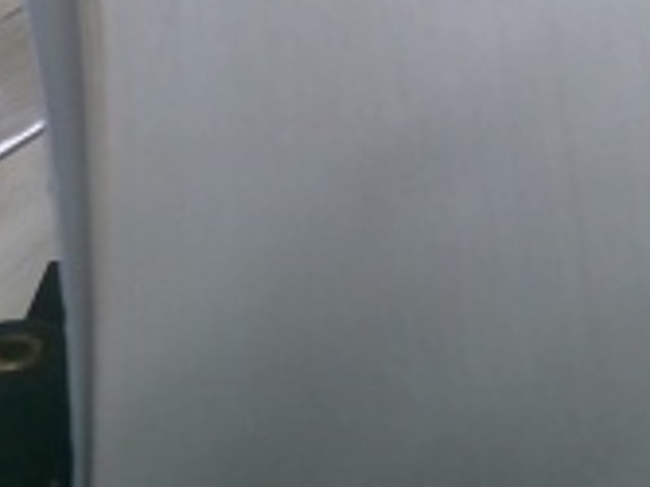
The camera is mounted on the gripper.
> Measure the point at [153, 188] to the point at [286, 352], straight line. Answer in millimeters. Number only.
16
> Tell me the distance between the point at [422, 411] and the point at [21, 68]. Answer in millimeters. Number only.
282
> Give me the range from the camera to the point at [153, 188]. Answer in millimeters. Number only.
64
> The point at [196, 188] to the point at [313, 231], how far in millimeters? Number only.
9
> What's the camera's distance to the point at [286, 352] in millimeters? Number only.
63
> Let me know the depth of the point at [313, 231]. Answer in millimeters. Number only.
65
